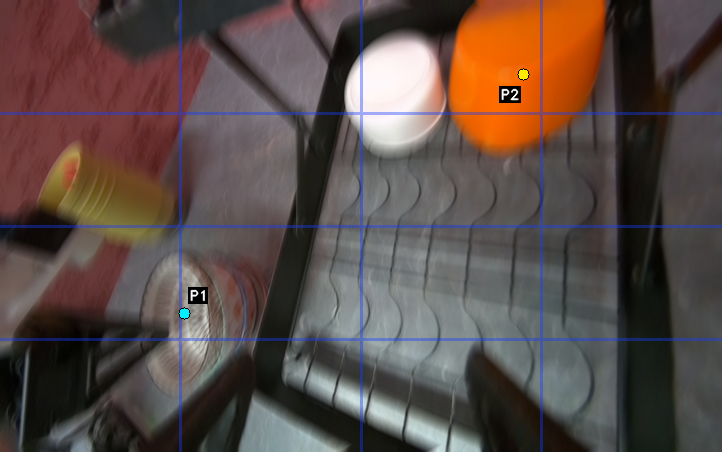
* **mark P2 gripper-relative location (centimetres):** 12.0 right, then 9.2 up, then 13.9 forward
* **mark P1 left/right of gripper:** left
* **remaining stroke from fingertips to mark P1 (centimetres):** 15.0
